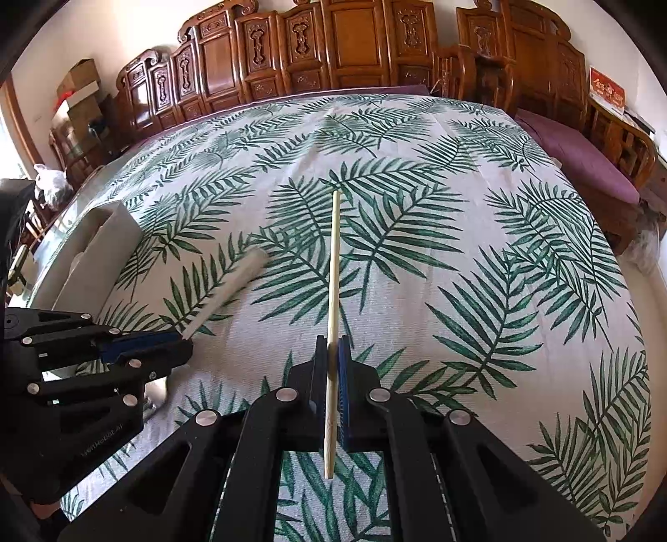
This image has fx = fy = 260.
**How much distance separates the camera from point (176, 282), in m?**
roughly 0.187 m

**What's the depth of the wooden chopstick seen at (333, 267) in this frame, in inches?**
roughly 5.9 in

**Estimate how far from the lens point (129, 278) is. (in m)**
roughly 0.202 m

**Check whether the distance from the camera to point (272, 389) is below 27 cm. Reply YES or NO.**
YES

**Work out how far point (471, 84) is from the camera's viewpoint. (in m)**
roughly 0.392 m

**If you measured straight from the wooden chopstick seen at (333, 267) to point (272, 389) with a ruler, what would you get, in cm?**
roughly 7.8 cm

